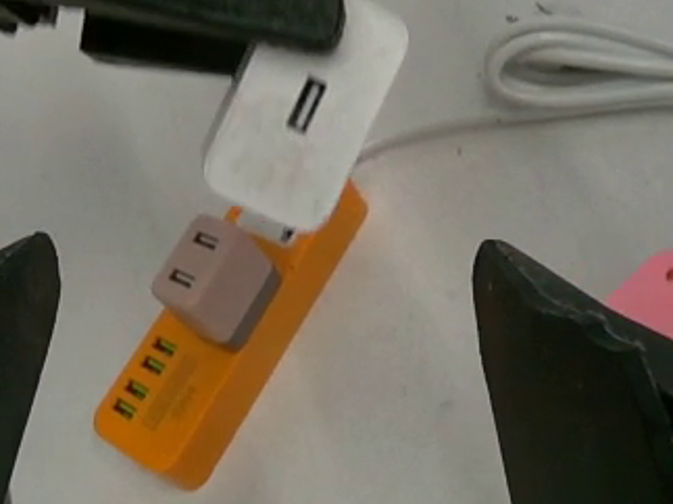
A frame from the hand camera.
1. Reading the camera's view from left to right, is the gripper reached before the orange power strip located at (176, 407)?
No.
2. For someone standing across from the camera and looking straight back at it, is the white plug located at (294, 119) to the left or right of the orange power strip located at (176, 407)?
Left.
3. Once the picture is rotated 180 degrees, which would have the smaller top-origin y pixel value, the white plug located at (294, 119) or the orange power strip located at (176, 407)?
The orange power strip.
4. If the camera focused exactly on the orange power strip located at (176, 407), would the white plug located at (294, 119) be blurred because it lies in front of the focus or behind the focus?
In front of the focus.
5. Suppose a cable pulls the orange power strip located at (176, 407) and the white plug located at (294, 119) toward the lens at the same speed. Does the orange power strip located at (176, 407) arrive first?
No.
